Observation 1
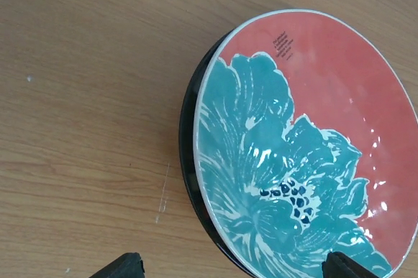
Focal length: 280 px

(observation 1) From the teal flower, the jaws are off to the left as seen in the photo.
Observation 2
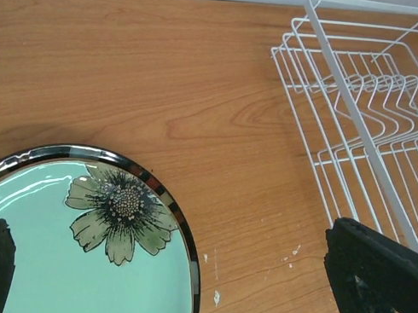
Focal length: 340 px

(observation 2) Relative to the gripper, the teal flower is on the left.
